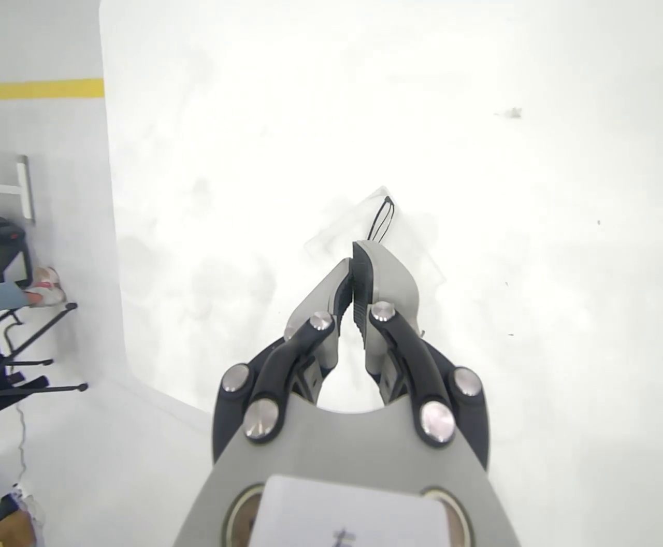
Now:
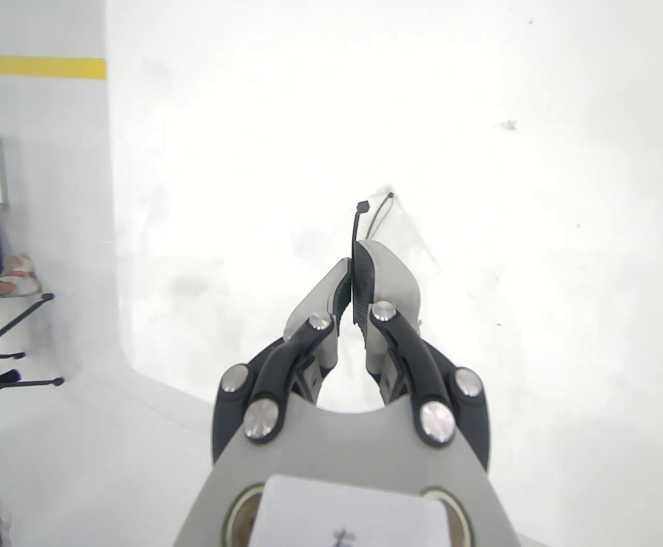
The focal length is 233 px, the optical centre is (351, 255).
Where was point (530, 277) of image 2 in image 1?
[544, 279]
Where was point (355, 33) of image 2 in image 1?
[346, 25]
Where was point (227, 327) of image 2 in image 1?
[232, 334]
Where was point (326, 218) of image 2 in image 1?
[324, 222]
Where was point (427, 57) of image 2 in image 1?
[423, 45]
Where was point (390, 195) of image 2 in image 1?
[388, 197]
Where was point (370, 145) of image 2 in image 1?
[366, 143]
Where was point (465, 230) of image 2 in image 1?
[471, 230]
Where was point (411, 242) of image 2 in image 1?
[413, 244]
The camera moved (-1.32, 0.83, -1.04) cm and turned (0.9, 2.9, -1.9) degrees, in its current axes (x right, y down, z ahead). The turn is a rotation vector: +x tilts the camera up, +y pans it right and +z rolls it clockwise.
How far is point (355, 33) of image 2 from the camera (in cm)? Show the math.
Same point in image 1: (346, 25)
Lens distortion: small
Without the rotation = (346, 25) rotated by (-0.9, -2.9, 1.9) degrees = (342, 32)
Disparity in x = 342 - 355 = -13 px
Pixels from centre = 342 - 351 = -9 px
Depth = (focal length * move right - pixels from centre * move ahead) / disparity = (233 * (-1.32) - (-9) * (-1.04)) / (-13) = (-307.56 - 9.36) / (-13) = -316.92 / (-13) = 24.4 cm
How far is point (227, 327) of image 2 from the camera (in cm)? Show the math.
Same point in image 1: (232, 334)
Lens distortion: small
Without the rotation = (232, 334) rotated by (-0.9, -2.9, 1.9) degrees = (213, 336)
Disparity in x = 213 - 227 = -14 px
Pixels from centre = 213 - 351 = -138 px
Depth = (focal length * move right - pixels from centre * move ahead) / disparity = (233 * (-1.32) - (-138) * (-1.04)) / (-14) = (-307.56 - 143.52) / (-14) = -451.08 / (-14) = 32.2 cm
